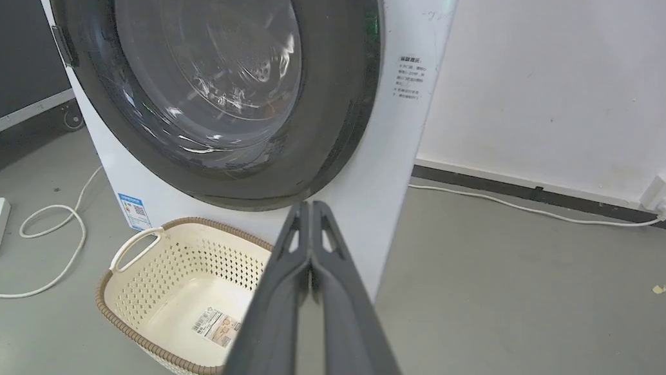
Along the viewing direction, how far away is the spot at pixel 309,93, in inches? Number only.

15.4

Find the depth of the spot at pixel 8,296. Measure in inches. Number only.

23.4

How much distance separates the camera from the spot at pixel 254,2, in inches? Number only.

15.8

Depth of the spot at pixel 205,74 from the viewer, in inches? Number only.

19.2

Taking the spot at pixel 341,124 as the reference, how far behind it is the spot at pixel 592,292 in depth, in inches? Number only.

14.5

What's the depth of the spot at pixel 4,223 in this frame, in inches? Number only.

29.8

